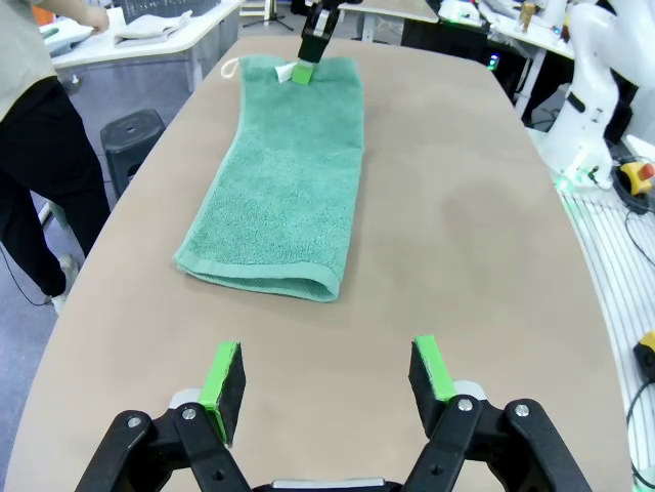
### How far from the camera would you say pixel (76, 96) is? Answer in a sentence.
The distance from the camera to pixel (76, 96) is 89.9 in.

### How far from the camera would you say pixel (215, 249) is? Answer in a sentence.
The distance from the camera to pixel (215, 249) is 14.7 in.

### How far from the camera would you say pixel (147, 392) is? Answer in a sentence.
The distance from the camera to pixel (147, 392) is 10.9 in.

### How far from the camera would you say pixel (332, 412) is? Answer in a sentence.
The distance from the camera to pixel (332, 412) is 11.1 in.

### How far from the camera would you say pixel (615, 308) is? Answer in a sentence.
The distance from the camera to pixel (615, 308) is 20.6 in.

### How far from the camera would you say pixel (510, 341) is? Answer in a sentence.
The distance from the camera to pixel (510, 341) is 12.9 in.

